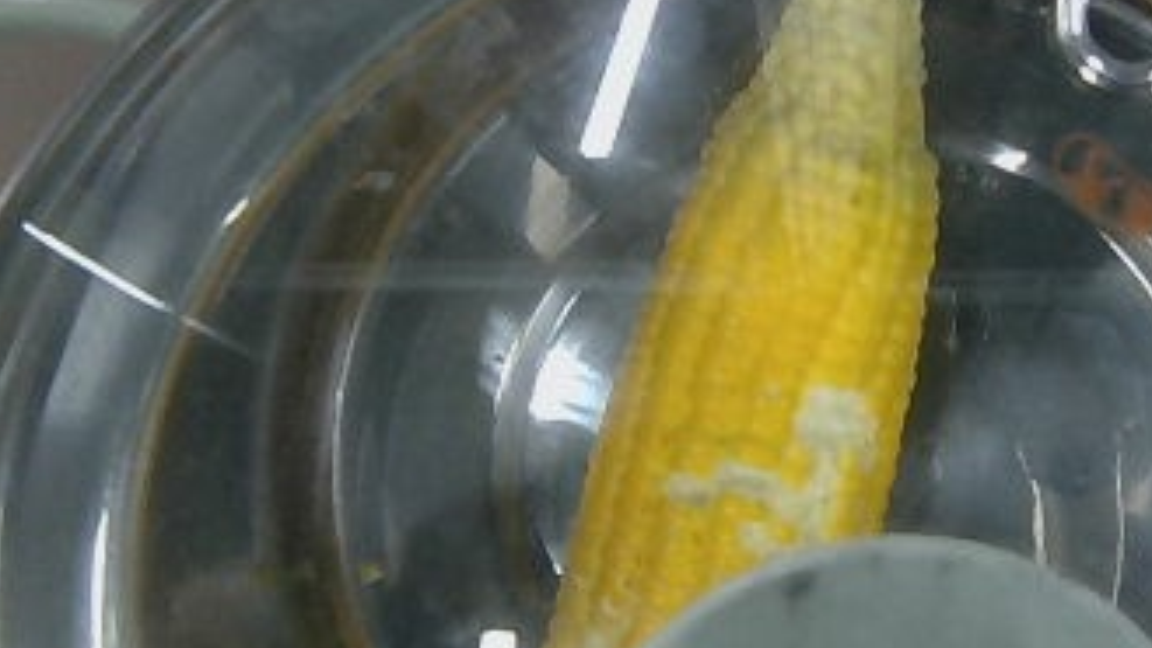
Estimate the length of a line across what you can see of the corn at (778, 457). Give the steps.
Real size ≈ 4.4 cm
Edges: (609, 401), (888, 494)
Size in the image = √((888 - 609)² + (494 - 401)²) = 294 px
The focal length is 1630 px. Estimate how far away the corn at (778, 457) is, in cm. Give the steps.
Depth = focal length · real size / size in the image = 1630 · 4.4 / 294 = 24.4 cm
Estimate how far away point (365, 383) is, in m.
0.23
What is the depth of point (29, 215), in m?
0.19
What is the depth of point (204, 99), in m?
0.19
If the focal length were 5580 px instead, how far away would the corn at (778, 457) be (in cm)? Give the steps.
Depth = focal length · real size / size in the image = 5580 · 4.4 / 294 = 83.5 cm
